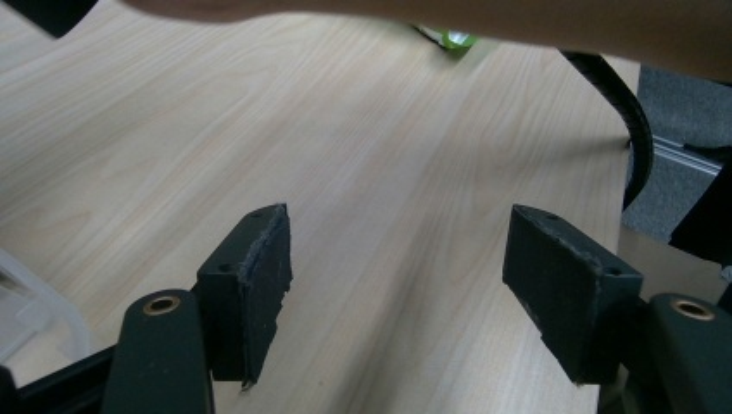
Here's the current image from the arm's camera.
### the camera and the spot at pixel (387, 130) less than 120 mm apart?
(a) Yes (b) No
b

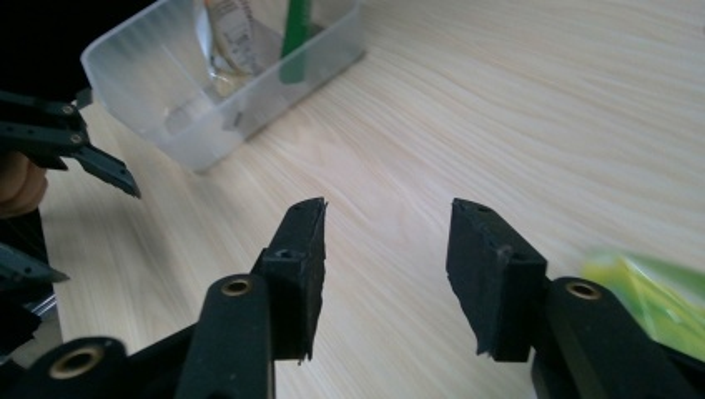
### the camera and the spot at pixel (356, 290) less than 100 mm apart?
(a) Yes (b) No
b

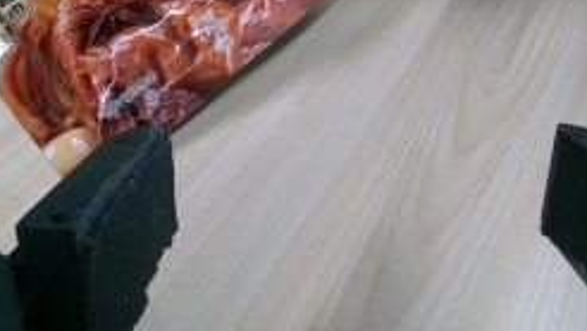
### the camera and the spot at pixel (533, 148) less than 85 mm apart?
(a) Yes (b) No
b

